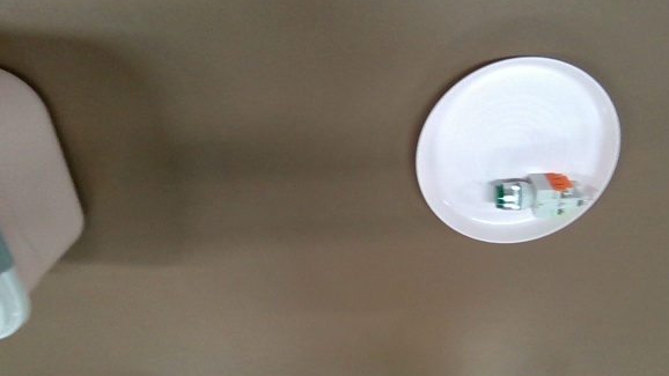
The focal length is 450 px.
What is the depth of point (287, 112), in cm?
42.7
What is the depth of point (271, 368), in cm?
62.0
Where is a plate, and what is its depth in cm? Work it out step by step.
Pixel: (523, 116)
Endpoints: (417, 149), (618, 149)
Size in the image = 618 - 417 = 201 px
Actual size ≈ 18.5 cm
Distance from the camera = focal length * actual size / size in the image = 450 * 18.5 / 201 = 41.4 cm
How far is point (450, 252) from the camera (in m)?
0.500
